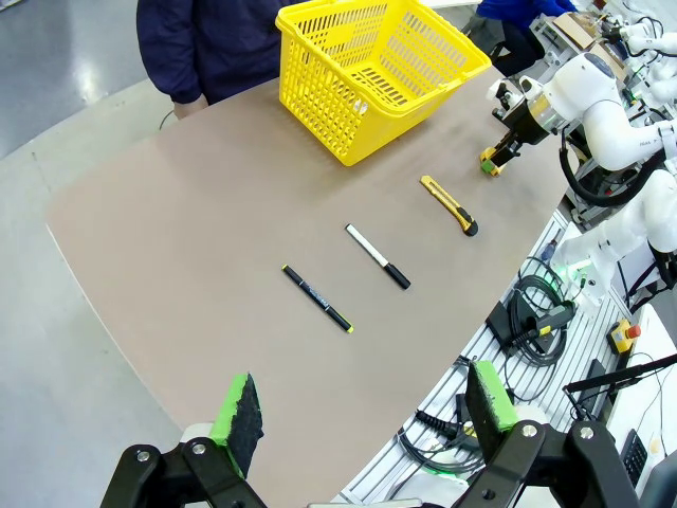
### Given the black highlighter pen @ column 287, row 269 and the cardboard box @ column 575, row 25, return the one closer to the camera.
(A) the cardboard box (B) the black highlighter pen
(B) the black highlighter pen

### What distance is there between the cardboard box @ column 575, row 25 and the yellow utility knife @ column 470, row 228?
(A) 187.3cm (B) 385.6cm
(A) 187.3cm

